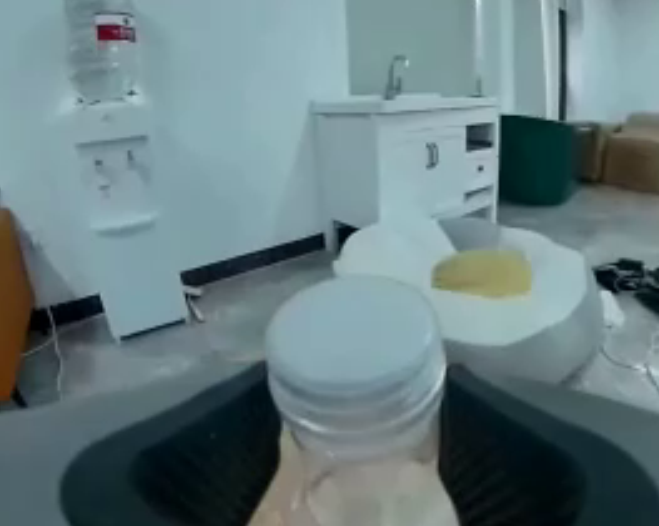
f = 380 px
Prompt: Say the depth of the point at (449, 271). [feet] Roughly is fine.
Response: I'd estimate 4 ft.

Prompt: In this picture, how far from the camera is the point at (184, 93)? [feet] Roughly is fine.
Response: About 5 ft from the camera.

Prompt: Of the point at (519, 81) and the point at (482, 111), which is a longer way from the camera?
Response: The point at (519, 81) is the more distant one.

